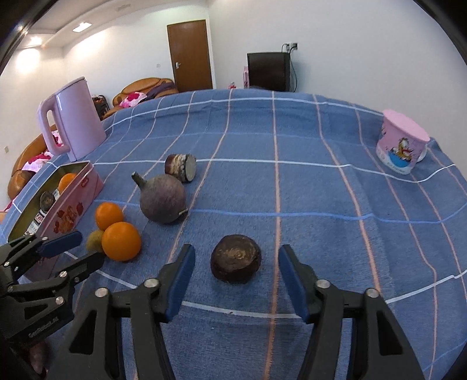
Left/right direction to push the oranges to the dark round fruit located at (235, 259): right.
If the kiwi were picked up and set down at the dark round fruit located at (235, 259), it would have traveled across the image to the right.
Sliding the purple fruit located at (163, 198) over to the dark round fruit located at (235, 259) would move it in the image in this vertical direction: down.
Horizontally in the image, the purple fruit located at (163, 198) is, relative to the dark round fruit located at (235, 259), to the left.
